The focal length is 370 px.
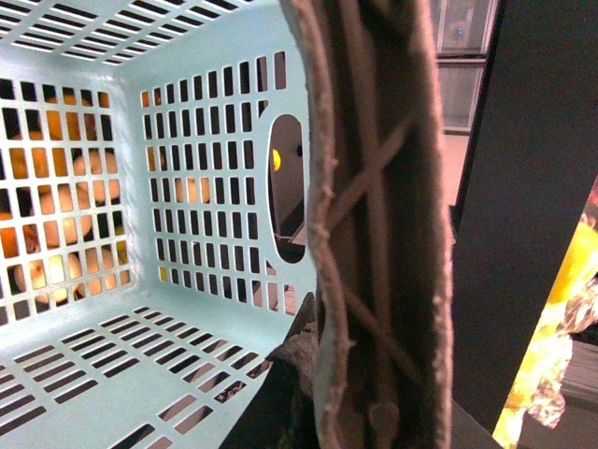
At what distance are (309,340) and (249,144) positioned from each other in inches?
8.71

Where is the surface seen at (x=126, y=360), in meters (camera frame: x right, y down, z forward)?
(-0.125, 0.095, 0.270)

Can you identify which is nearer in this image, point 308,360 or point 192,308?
point 308,360

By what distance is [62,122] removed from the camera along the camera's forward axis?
0.280m

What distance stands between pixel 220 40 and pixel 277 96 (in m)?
0.057

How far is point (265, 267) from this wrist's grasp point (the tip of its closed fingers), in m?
0.184

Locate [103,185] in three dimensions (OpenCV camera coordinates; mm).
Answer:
(-164, -37, 312)

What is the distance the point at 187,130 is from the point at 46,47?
0.104m

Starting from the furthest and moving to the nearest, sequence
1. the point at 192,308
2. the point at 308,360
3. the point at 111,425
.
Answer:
the point at 192,308
the point at 111,425
the point at 308,360

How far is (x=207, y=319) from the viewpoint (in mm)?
314

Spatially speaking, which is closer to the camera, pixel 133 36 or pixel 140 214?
pixel 133 36

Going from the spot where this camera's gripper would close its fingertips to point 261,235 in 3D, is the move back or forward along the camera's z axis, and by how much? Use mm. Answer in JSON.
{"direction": "forward", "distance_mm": 176}

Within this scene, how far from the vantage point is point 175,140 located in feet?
0.990

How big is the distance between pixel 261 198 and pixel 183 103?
10.0cm

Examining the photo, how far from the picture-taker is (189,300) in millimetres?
333

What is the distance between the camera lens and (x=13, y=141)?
10.06 inches

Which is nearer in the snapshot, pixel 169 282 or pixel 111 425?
pixel 111 425

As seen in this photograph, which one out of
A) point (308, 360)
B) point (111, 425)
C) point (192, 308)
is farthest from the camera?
point (192, 308)

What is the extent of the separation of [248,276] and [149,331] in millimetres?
93

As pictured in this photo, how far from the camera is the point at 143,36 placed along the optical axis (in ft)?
0.813

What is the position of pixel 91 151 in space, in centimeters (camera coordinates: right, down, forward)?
(-17.0, -6.4, 30.3)

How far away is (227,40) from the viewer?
0.250m

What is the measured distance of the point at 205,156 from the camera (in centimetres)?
29.5

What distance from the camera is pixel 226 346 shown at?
286mm

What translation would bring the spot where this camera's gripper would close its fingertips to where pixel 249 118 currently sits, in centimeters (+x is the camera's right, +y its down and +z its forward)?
(-4.4, -10.1, 16.6)

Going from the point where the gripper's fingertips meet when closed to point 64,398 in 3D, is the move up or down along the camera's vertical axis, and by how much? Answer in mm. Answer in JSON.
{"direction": "down", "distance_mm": 87}

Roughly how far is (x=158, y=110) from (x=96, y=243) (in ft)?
0.405
